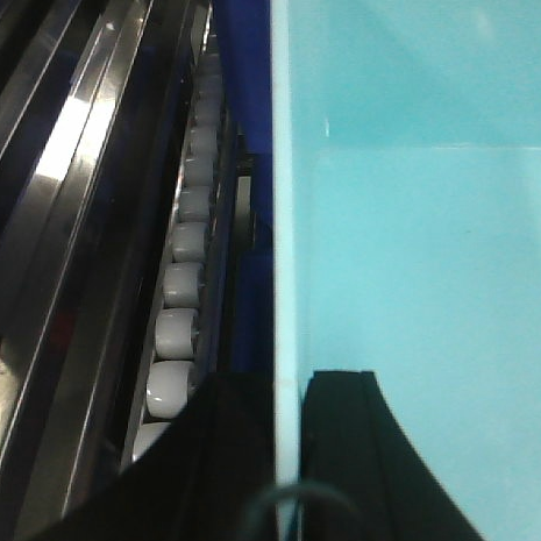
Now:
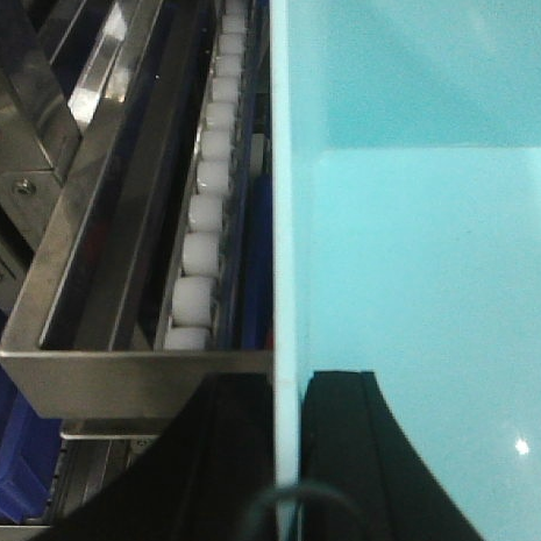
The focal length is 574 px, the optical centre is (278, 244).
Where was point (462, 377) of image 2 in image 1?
[456, 369]
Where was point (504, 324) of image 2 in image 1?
[498, 316]
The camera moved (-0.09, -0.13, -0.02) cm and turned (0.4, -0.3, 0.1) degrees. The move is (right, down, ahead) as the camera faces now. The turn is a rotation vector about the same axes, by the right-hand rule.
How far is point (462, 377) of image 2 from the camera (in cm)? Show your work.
In image 1: (456, 369)
Lens distortion: small
Corrected for the turn = (456, 369) rotated by (-0.4, 0.3, -0.1) degrees = (460, 373)
Disparity in y = 373 - 377 = -4 px, too small to triangulate
Estimated depth ≈ 19.3 cm
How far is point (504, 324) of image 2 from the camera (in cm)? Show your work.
In image 1: (498, 316)
Lens distortion: small
Corrected for the turn = (498, 316) rotated by (-0.4, 0.3, -0.1) degrees = (502, 320)
Disparity in y = 320 - 324 = -4 px, too small to triangulate
Estimated depth ≈ 19.9 cm
